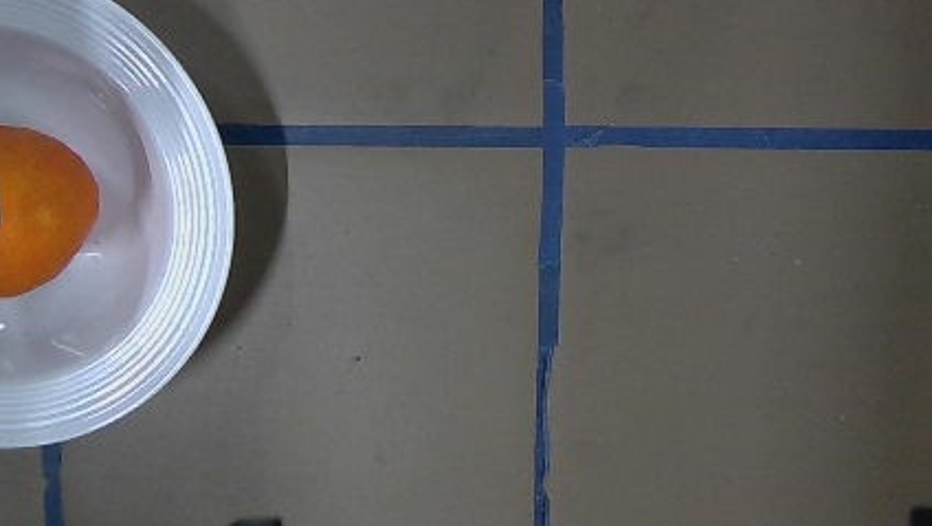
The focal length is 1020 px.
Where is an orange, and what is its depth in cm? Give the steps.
Pixel: (49, 194)
Endpoints: (8, 296), (12, 127)
Span in the image = √((12 - 8)² + (296 - 127)²) = 169 px
Physical span ≈ 7.3 cm
Depth = focal length × physical span / span in the image = 1020 × 7.3 / 169 = 44.1 cm
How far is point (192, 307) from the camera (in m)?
0.46
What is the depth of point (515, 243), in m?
0.49
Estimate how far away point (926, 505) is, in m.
0.51
